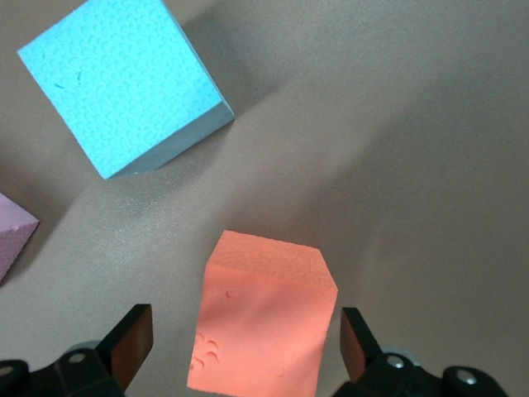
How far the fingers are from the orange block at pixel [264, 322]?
2.6 centimeters.
